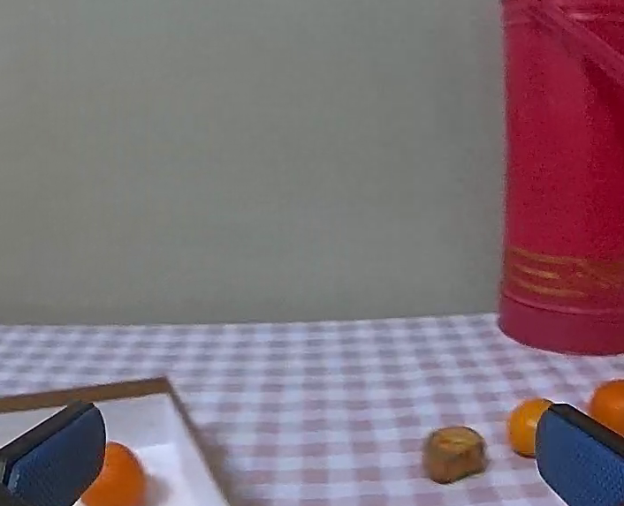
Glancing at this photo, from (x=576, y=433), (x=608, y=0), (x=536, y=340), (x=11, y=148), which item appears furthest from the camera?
(x=11, y=148)

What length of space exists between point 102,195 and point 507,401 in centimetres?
42.0

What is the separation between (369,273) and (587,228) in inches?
8.91

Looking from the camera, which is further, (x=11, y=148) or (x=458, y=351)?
(x=11, y=148)

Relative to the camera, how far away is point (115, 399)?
0.37 meters

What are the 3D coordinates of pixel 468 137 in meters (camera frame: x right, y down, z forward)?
(0.148, -0.110, 0.607)

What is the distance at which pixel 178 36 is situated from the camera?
0.59m

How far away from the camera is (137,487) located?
0.31m

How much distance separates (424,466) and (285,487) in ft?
0.25

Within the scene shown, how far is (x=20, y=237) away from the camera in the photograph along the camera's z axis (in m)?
0.63

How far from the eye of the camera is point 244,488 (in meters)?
0.34

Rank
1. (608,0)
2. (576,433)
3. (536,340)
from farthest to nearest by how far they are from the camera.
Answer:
(536,340)
(608,0)
(576,433)

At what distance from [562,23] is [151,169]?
1.284ft

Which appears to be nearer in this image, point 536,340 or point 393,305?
point 536,340

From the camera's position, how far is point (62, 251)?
63.5 cm

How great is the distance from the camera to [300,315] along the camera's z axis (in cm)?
64.6

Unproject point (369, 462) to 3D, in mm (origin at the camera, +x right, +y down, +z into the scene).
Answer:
(33, 120, 365)

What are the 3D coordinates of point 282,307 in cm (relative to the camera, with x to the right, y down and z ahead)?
(-2.9, 5.4, 64.4)

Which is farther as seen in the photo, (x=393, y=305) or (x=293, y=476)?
(x=393, y=305)

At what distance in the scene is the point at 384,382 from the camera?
1.536 feet

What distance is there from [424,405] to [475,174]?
269 mm

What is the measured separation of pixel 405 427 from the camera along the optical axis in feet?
1.32

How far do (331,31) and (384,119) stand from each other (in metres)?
0.10
